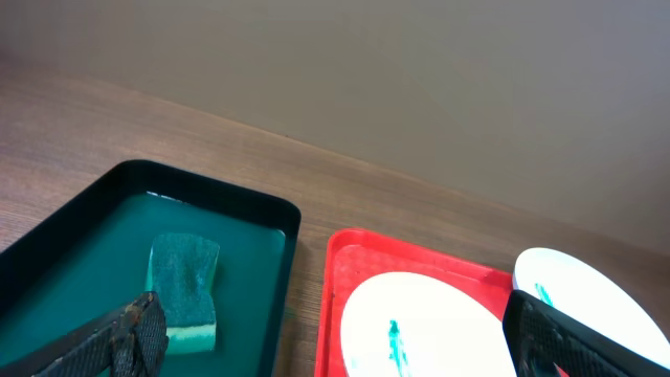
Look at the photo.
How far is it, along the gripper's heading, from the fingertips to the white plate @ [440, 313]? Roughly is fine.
Roughly 0.19 metres ahead of the tips.
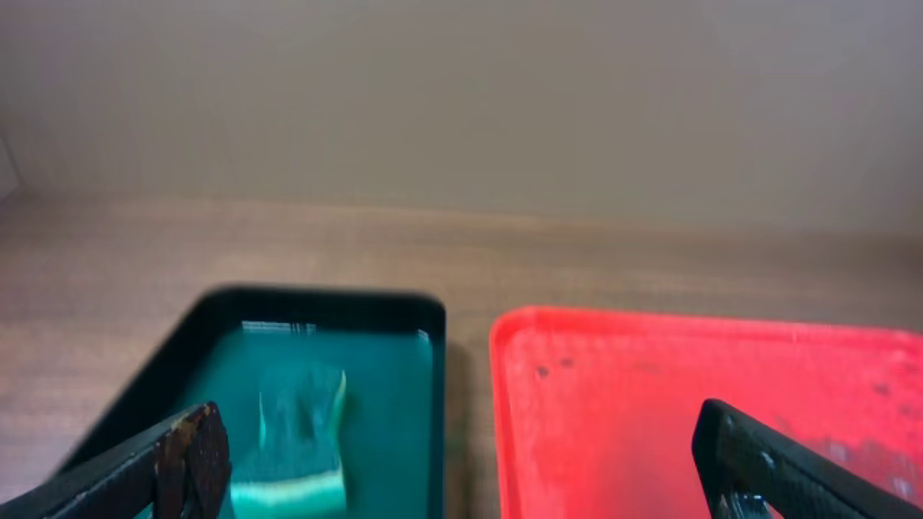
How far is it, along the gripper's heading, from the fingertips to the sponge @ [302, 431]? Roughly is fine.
Roughly 0.13 metres ahead of the tips.
